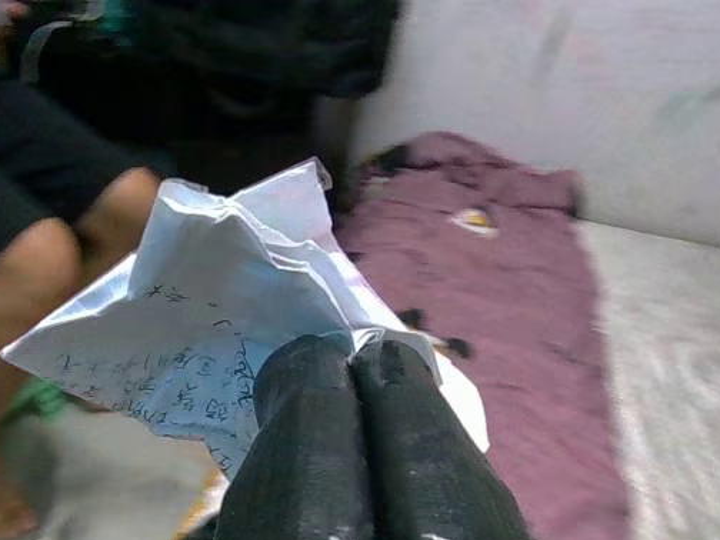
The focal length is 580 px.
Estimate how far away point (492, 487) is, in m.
0.062
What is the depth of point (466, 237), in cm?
104.0
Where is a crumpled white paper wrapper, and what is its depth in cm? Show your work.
Position in the image: (210, 322)
Endpoints: (4, 348), (387, 306)
Span in pixels = √((387 − 4)² + (348 − 306)²) = 385 px
Physical span ≈ 6.9 cm
Depth = focal length × physical span ÷ span in pixels = 580 × 6.9 ÷ 385 = 10.4 cm
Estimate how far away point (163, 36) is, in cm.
102.7
